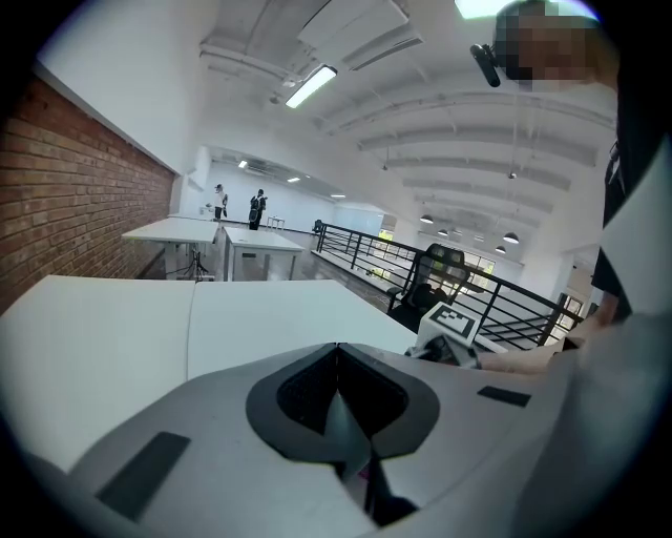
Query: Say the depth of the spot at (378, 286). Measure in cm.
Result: roughly 316.4 centimeters
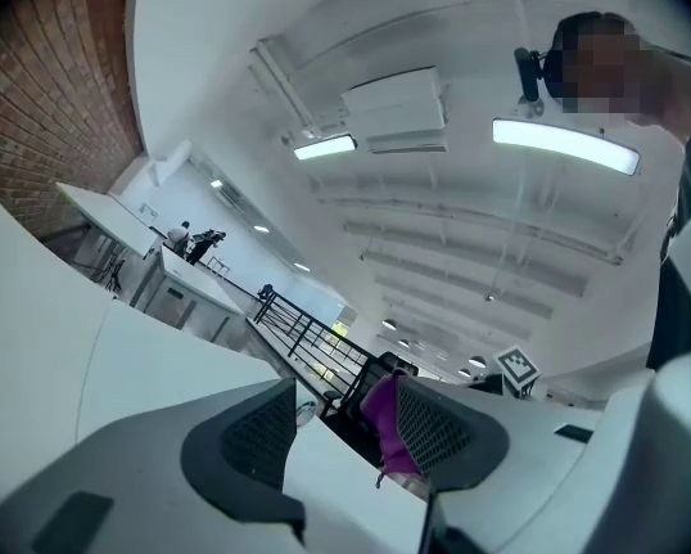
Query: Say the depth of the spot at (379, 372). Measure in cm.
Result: roughly 153.1 centimeters
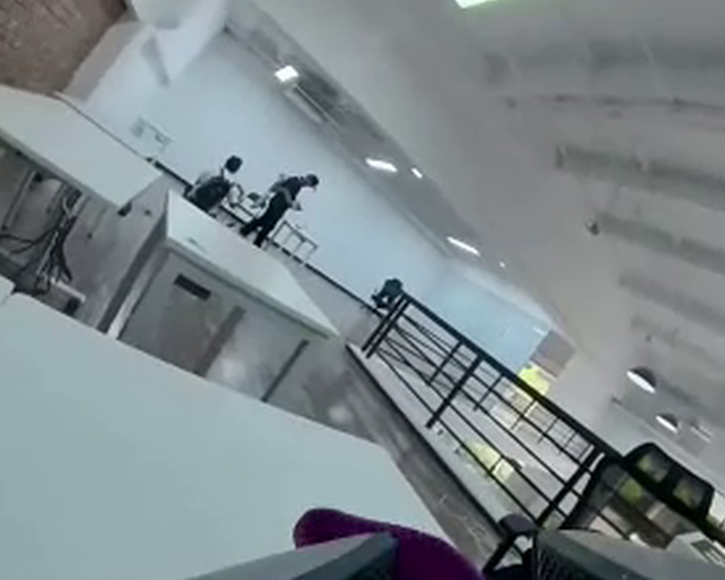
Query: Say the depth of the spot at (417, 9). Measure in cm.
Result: roughly 336.4 centimeters
